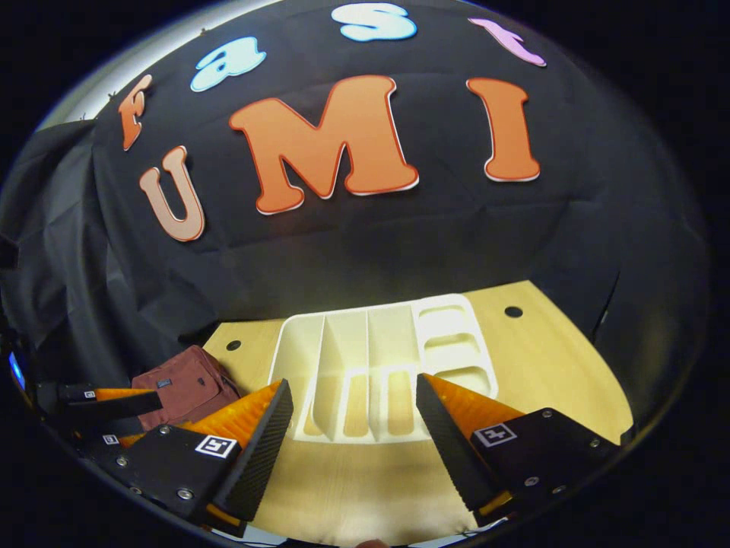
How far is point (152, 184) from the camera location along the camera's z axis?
0.450m

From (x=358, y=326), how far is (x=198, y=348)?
42.2 centimetres

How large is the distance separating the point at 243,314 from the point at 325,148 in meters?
0.640

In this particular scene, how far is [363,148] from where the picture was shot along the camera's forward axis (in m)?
0.419

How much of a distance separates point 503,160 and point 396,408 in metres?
0.599

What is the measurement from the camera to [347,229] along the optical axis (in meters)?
0.540

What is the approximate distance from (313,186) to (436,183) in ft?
0.833

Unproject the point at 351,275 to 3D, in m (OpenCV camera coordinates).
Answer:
(-0.033, 0.003, 0.622)

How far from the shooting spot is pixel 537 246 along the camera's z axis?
543mm

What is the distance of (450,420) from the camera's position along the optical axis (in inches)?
3.49

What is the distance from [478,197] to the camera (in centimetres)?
46.9

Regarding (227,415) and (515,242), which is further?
(515,242)

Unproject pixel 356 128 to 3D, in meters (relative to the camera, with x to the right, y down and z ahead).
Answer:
(-0.009, -0.316, 0.392)

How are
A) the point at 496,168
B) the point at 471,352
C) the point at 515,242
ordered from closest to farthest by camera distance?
1. the point at 471,352
2. the point at 496,168
3. the point at 515,242

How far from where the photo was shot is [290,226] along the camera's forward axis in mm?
542

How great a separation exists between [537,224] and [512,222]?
8.6 cm

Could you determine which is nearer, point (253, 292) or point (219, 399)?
point (219, 399)

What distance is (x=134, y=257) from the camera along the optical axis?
1.831 ft

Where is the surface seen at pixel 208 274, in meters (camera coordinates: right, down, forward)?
(-0.476, -0.002, 0.643)

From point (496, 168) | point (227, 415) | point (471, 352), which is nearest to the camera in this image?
point (227, 415)

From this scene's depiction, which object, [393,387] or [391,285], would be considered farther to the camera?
[391,285]

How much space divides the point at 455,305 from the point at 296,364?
1.136 ft

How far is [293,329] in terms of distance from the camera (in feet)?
1.526
